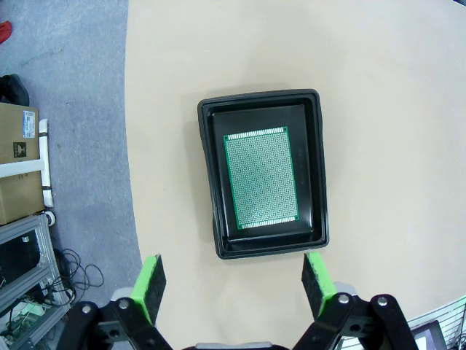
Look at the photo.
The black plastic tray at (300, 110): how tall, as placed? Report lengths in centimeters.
3.4 centimetres

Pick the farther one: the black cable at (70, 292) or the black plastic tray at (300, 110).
the black cable

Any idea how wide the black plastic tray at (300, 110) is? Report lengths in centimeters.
13.4 centimetres

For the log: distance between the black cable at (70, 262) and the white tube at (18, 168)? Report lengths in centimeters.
62.8 centimetres

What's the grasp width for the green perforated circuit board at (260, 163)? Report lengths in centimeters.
7.9 centimetres

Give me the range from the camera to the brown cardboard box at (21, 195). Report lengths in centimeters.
100.8 centimetres

